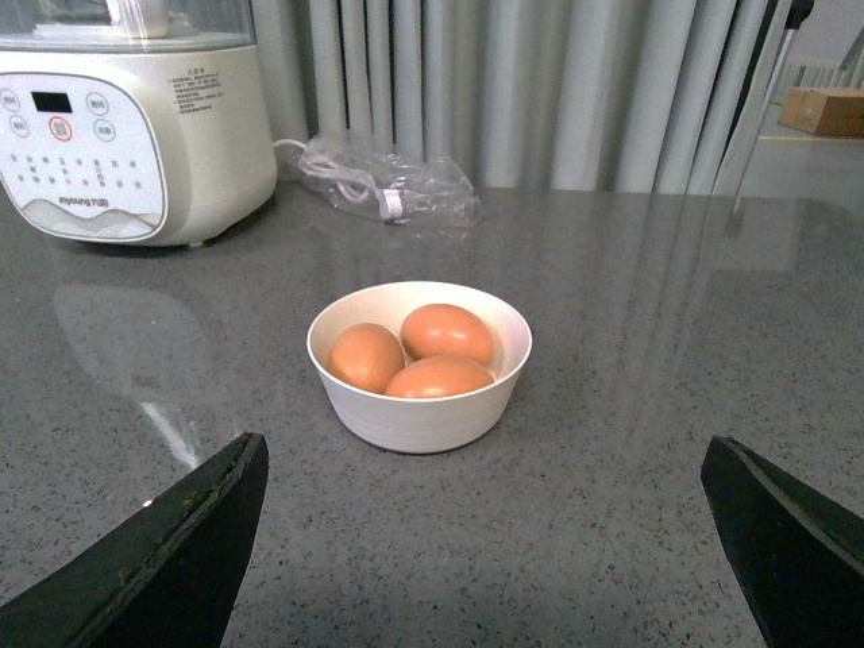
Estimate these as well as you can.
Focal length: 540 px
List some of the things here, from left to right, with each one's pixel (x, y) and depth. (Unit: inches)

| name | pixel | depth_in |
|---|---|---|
| white electric cooker | [126, 122] | 16.0 |
| clear plastic bag | [361, 174] | 23.4 |
| brown egg | [366, 357] | 11.0 |
| white bowl | [400, 425] | 9.9 |
| brown egg | [431, 330] | 12.0 |
| brown egg | [436, 375] | 10.1 |

